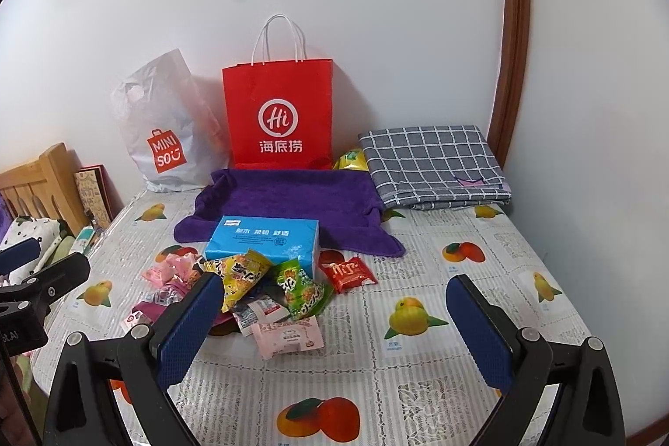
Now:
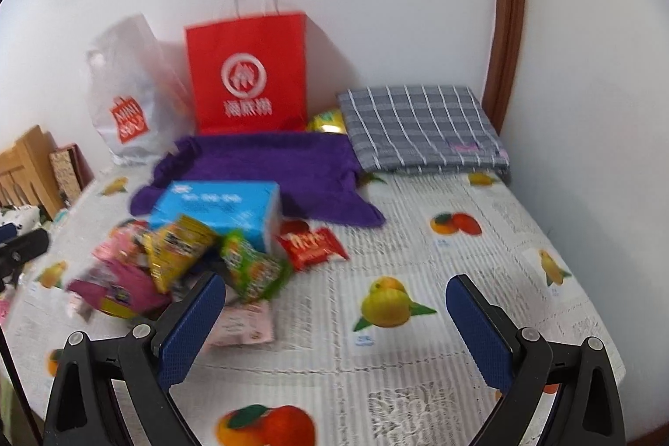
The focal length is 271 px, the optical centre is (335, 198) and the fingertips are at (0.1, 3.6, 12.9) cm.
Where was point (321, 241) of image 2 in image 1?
[355, 269]
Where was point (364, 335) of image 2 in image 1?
[393, 342]
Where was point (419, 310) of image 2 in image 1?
[435, 322]
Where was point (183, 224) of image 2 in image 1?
[249, 256]
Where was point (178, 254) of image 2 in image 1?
[243, 281]
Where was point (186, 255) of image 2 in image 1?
[250, 281]
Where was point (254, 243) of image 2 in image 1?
[306, 271]
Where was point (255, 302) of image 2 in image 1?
[305, 318]
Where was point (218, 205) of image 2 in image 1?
[270, 238]
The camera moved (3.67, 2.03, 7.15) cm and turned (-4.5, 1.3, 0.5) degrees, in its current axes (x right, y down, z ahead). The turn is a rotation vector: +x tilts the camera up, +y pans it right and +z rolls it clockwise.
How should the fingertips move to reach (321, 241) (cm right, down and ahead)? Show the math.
In image 1: (355, 269)
Lens distortion: small
Corrected for the turn = (355, 269) rotated by (4.5, -1.3, -0.5) degrees = (349, 246)
Parallax in x = 349 - 321 = 28 px
Pixels from centre = 349 - 335 = 14 px
Depth = (focal length * move right - pixels from centre * move ahead) / parallax = (271 * 3.67 - 14 * 7.15) / 28 = (994.57 - 100.1) / 28 = 894.47 / 28 = 31.9 cm
Right of the camera = (x - centre x) * depth / focal length = (321 - 335) * 31.9 / 271 = -1.6 cm
Down from the camera = (y - centre y) * depth / focal length = (241 - 198) * 31.9 / 271 = 5.1 cm
From the fingertips = (right, down, depth) - fingertips = (-1.6, 5.1, 31.9) - (0.1, 3.6, 12.9) = (-1.7, 1.5, 19.0) cm
Between the fingers? no
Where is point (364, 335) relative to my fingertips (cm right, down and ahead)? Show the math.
In image 1: (393, 342)
Lens distortion: too large to triangulate
Estimated depth ~ 22.9 cm
Right of the camera ~ 2.7 cm
Down from the camera ~ 12.8 cm
From the fingertips = (right, down, depth) - fingertips = (2.7, 12.8, 22.9) - (0.1, 3.6, 12.9) = (2.6, 9.2, 10.0) cm
Between the fingers? no
